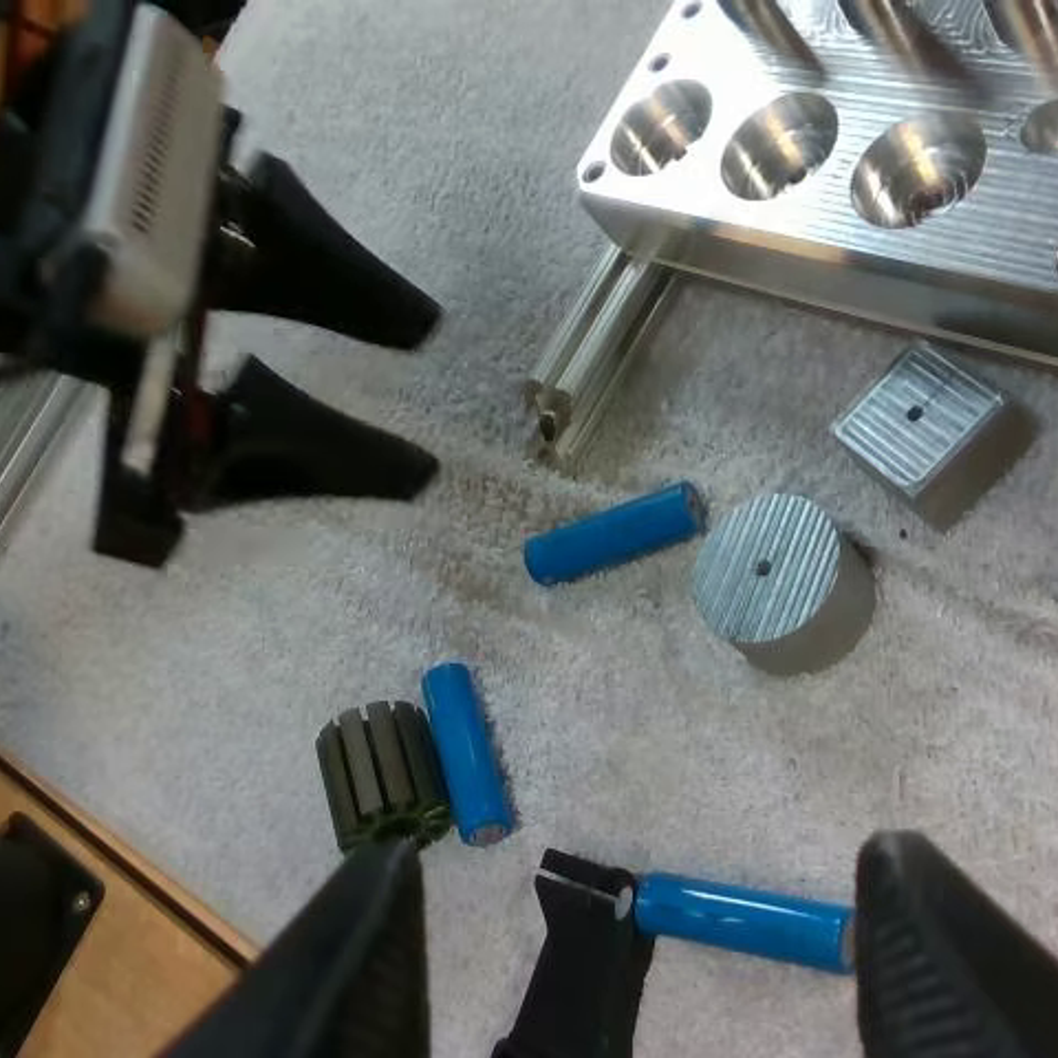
### Could you tell me the width of the blue cylinder at pixel column 671, row 516?
0.018 m

### How long is the blue cylinder at pixel column 671, row 516 from one end to the other?
0.067 m

